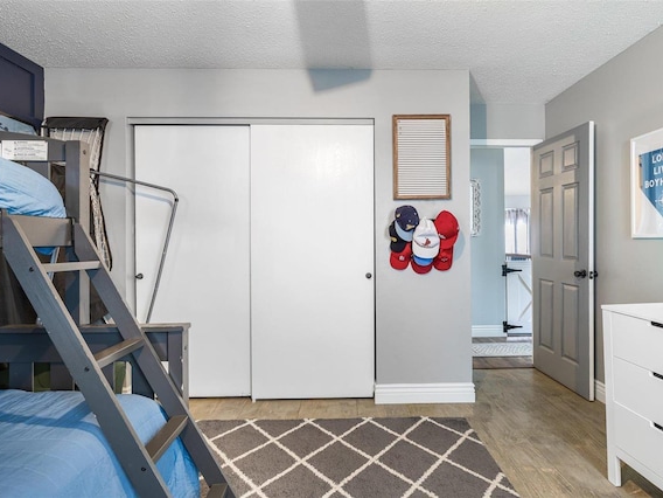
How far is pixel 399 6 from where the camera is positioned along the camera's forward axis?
2047 millimetres

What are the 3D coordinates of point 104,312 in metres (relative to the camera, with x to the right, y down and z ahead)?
(-1.45, 0.41, 2.50)

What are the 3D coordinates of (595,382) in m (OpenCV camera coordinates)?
(1.93, 0.97, 2.70)

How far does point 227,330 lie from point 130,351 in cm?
159

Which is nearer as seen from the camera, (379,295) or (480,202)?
(379,295)

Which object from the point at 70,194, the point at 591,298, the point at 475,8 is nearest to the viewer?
the point at 70,194

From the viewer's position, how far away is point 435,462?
1974mm

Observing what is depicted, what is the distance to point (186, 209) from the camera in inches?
114

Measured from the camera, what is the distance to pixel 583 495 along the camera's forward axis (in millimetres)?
1677

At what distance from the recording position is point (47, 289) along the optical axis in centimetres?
112

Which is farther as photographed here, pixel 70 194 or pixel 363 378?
pixel 363 378

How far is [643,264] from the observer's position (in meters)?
2.31

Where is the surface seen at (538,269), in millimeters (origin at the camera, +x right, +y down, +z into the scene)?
(1853, 183, 3331)

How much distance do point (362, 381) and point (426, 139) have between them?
185cm

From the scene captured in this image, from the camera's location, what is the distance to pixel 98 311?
96.4 inches

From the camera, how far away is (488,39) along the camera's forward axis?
233 cm

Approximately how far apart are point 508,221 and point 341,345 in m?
8.46

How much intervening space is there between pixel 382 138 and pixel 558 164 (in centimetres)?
149

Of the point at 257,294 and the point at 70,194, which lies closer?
the point at 70,194

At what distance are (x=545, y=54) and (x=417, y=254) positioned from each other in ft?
5.22

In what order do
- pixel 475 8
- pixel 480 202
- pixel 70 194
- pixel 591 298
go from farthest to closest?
pixel 480 202, pixel 591 298, pixel 475 8, pixel 70 194

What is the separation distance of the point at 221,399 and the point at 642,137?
11.0 ft

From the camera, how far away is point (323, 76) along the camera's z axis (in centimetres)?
281
